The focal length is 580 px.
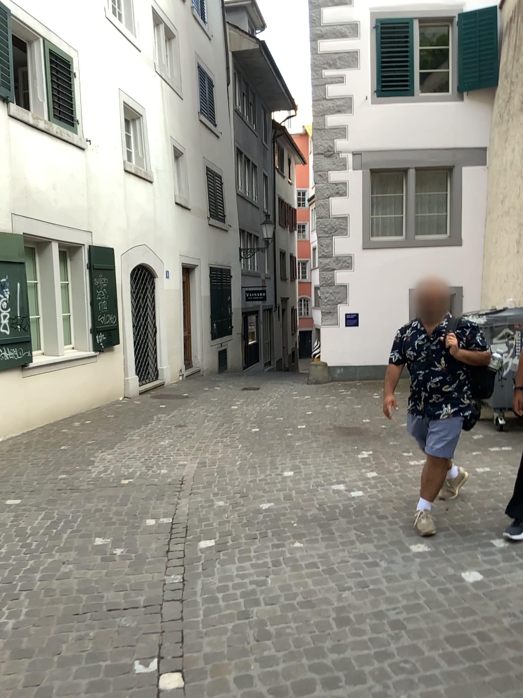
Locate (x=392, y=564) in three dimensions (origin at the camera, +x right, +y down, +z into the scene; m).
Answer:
(0.73, 1.24, 3.23)

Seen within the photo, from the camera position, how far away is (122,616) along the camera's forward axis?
9.55 ft

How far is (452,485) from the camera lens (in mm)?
4234

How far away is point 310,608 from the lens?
9.30 ft

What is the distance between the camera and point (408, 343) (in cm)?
385

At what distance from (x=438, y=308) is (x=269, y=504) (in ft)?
6.37

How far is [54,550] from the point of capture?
3752 mm

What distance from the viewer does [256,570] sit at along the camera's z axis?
333cm

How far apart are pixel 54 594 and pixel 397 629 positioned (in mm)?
1826

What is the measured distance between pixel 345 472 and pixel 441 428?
4.63ft

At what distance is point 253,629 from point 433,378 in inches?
75.0

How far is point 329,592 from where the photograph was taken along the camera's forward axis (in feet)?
9.78

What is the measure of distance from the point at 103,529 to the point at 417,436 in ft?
7.48

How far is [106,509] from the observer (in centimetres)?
453

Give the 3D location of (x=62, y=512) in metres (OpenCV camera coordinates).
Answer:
(-1.53, 1.32, 4.47)

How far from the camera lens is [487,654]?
7.66 feet

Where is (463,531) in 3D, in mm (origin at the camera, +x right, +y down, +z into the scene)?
(1257, 1180, 3596)
